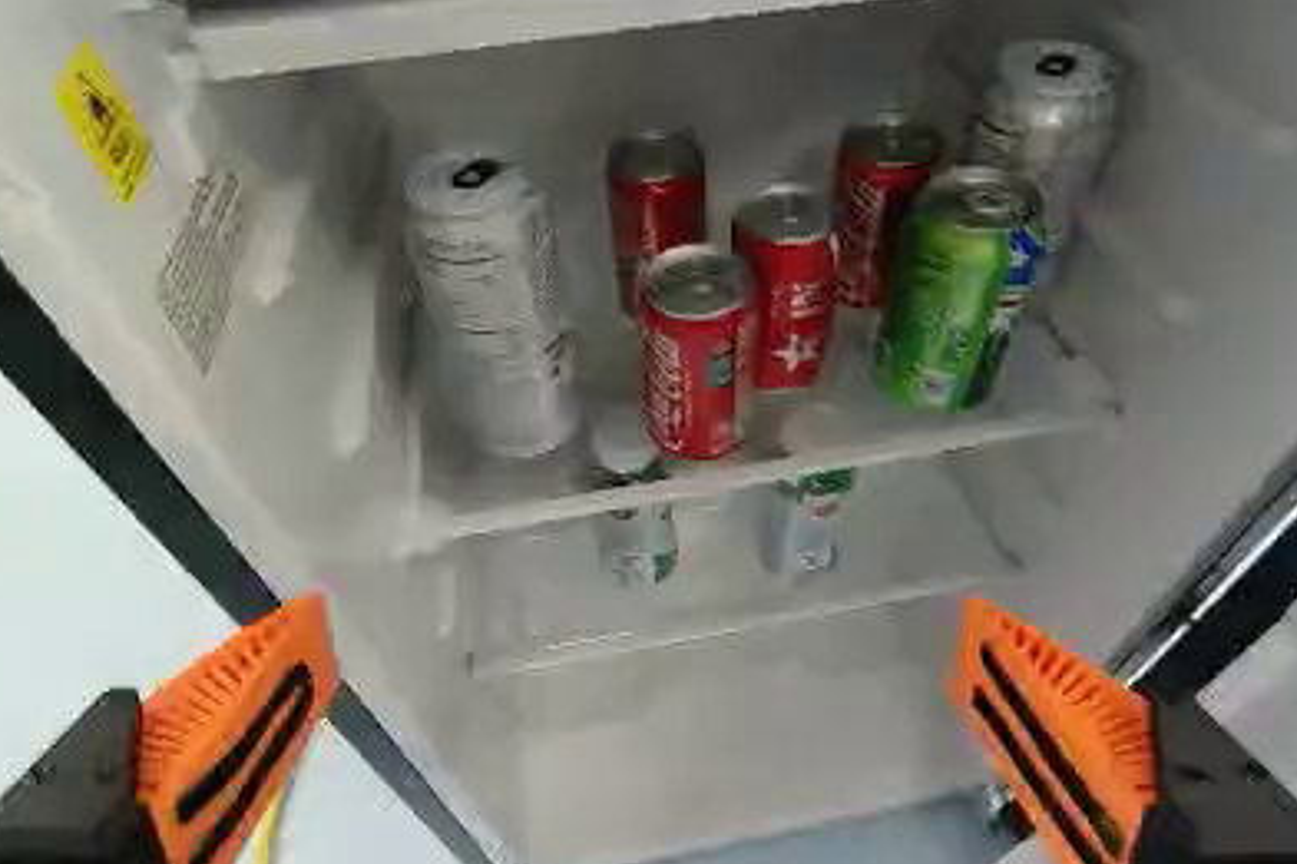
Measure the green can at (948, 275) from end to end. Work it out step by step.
Physical size ≈ 12.5 cm
Endpoints: (908, 406), (983, 166)
Size in pixels = √((983 - 908)² + (406 - 166)²) = 251 px
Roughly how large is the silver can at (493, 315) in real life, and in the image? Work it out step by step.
Physical size ≈ 15.5 cm
Endpoints: (466, 155), (518, 455)
Size in pixels = √((518 - 466)² + (455 - 155)²) = 304 px
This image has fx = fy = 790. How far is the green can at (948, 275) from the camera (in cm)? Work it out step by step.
Distance from the camera = focal length × physical size / size in pixels = 790 × 12.5 / 251 = 39.3 cm
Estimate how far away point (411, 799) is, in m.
0.460
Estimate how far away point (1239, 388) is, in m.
0.353
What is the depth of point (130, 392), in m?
0.207
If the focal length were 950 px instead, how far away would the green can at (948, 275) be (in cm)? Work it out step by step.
Distance from the camera = focal length × physical size / size in pixels = 950 × 12.5 / 251 = 47.3 cm
